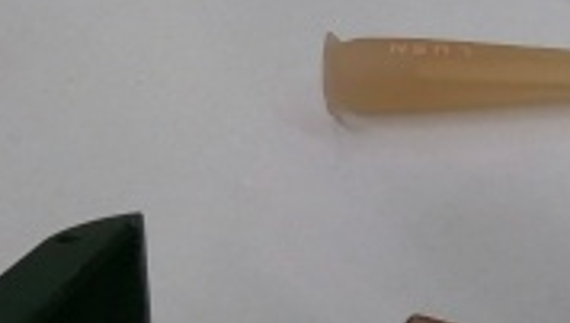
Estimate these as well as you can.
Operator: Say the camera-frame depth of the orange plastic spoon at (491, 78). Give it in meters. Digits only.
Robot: 0.165
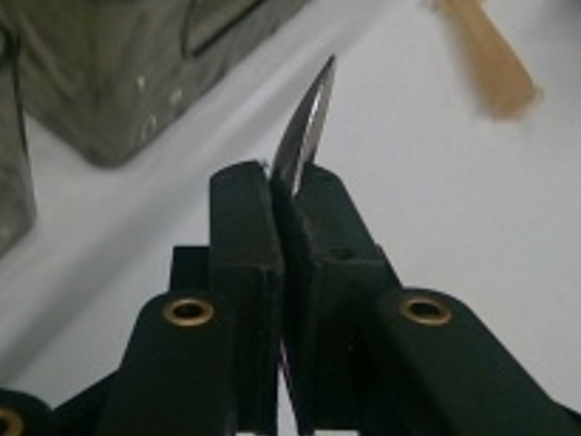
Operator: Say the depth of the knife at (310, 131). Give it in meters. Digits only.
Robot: 0.113
